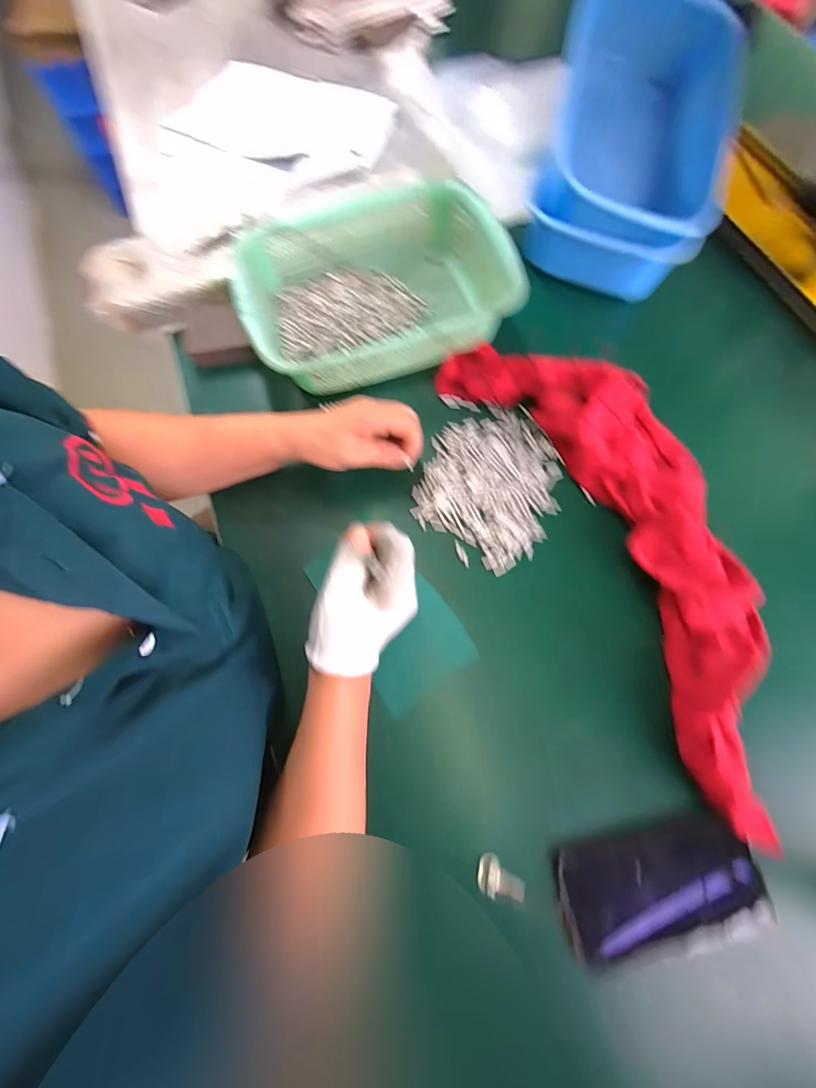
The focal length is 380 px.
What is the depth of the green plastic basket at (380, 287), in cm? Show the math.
Edge pixels: (244, 331), (511, 236)
Physical size across the line of sight ≈ 33.3 cm
Apparent size = √((511 - 244)² + (331 - 236)²) = 283 px
Depth = focal length · physical size / apparent size = 380 · 33.3 / 283 = 44.7 cm
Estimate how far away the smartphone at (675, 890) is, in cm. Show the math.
Edge pixels: (559, 912), (757, 864)
Physical size across the line of sight ≈ 16.4 cm
Apparent size = √((757 - 559)² + (912 - 864)²) = 204 px
Depth = focal length · physical size / apparent size = 380 · 16.4 / 204 = 30.5 cm
